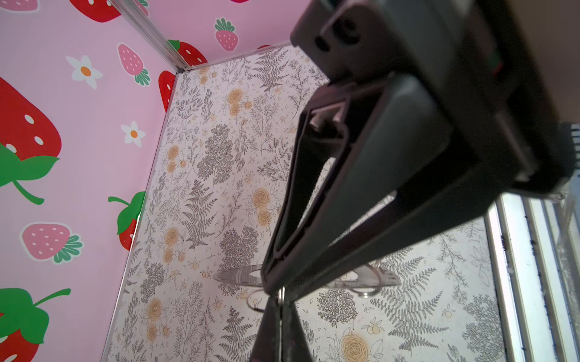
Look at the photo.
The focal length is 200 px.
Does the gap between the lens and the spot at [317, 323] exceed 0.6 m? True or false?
false
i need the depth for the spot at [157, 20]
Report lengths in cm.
Its depth is about 56.0 cm.
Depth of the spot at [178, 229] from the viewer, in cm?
Around 47.9 cm.
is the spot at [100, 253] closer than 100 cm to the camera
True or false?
true
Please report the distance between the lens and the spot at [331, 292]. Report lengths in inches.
Its depth is about 13.4 in.
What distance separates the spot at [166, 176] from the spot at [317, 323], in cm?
I get 48.6 cm.
